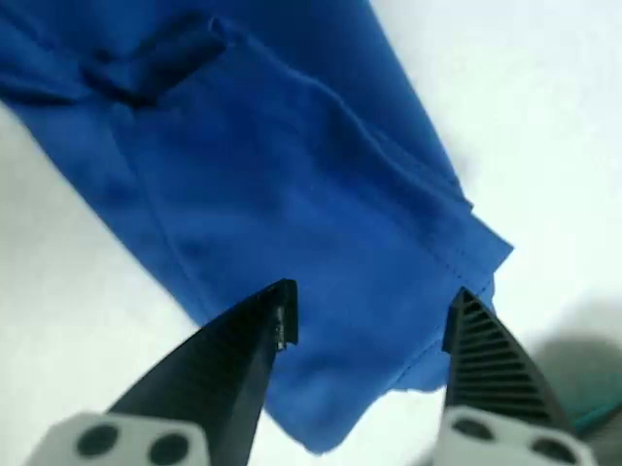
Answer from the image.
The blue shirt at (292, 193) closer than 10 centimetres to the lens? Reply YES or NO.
NO

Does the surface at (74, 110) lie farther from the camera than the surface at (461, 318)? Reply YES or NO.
YES

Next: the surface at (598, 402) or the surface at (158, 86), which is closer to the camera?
the surface at (158, 86)

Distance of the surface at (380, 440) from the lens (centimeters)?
19.2 centimetres

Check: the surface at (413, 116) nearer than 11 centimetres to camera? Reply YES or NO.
NO

